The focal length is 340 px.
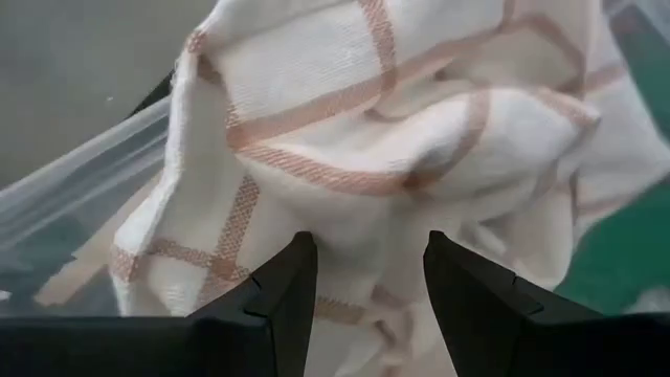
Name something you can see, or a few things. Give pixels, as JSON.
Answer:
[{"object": "white checked towel", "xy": [360, 209]}]

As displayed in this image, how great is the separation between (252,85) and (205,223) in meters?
0.05

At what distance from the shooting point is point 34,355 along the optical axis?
0.04 meters

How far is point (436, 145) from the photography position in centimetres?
9.9

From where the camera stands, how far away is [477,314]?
0.07 metres

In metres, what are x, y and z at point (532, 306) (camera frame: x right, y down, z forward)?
(0.035, 0.021, 0.061)

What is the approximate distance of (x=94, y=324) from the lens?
1.39 inches

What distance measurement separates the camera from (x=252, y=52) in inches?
3.99

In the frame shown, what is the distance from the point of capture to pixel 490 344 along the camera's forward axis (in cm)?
6.8

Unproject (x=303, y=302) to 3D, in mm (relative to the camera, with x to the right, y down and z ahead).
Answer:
(-8, 27, 81)

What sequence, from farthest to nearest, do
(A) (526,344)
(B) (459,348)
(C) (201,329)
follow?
(B) (459,348), (A) (526,344), (C) (201,329)

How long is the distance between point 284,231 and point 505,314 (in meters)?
0.07

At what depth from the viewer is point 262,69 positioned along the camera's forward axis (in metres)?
0.10

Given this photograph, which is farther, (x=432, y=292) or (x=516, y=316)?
(x=432, y=292)

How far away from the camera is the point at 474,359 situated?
0.07 meters

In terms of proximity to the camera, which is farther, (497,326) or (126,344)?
(497,326)

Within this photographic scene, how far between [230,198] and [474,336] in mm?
81
